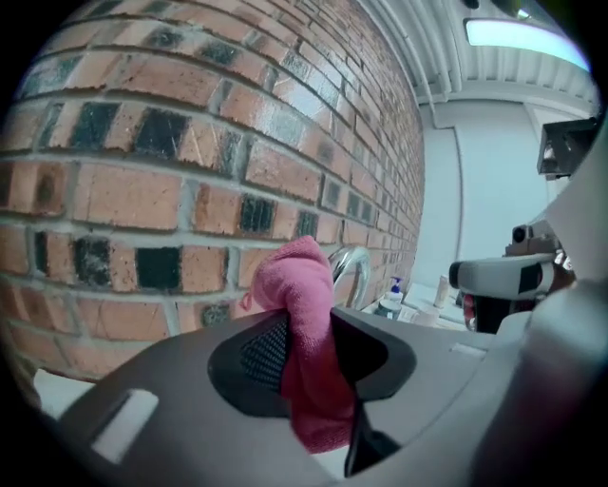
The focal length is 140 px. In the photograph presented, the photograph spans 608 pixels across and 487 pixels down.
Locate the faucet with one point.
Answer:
[351,269]

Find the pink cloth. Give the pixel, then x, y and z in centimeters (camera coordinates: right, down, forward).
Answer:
(301, 315), at (-0.2, 4.7, 8.4)

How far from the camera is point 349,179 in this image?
0.26 metres

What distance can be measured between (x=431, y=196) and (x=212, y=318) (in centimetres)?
160.9

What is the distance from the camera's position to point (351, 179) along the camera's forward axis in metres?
0.27

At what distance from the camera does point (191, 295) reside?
0.404ft

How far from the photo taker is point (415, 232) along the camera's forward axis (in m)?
0.93

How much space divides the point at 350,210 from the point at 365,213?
0.07 meters

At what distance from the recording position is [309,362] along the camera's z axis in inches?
2.92

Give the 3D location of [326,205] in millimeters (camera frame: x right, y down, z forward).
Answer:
(35, -58, 232)

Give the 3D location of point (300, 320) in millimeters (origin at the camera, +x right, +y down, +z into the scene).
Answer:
(-3, 50, 83)

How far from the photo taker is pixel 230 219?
0.14 m

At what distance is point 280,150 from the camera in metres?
0.16

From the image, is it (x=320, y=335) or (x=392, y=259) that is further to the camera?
(x=392, y=259)

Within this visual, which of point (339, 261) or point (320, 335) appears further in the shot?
point (339, 261)

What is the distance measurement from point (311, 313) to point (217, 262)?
11.3 centimetres

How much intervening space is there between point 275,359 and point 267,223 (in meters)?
0.14

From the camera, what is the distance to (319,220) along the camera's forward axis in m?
0.23

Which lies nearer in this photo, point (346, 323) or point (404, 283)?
point (346, 323)
